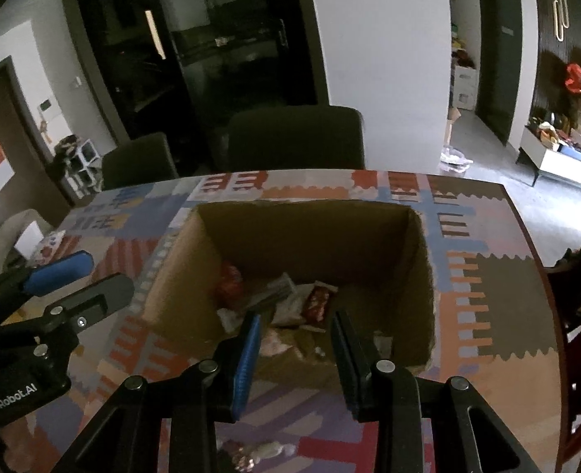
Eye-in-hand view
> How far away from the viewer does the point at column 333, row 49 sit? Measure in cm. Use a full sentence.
The point at column 333, row 49 lies at roughly 91.7 cm from the camera.
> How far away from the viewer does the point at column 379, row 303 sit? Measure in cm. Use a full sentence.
The point at column 379, row 303 lies at roughly 30.3 cm from the camera.
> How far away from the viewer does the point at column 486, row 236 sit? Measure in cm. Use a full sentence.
The point at column 486, row 236 lies at roughly 34.8 cm from the camera.
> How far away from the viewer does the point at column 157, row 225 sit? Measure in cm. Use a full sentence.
The point at column 157, row 225 lies at roughly 53.4 cm from the camera.
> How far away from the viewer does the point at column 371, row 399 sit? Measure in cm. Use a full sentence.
The point at column 371, row 399 lies at roughly 6.6 cm from the camera.
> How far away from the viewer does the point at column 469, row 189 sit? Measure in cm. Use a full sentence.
The point at column 469, row 189 lies at roughly 43.2 cm from the camera.
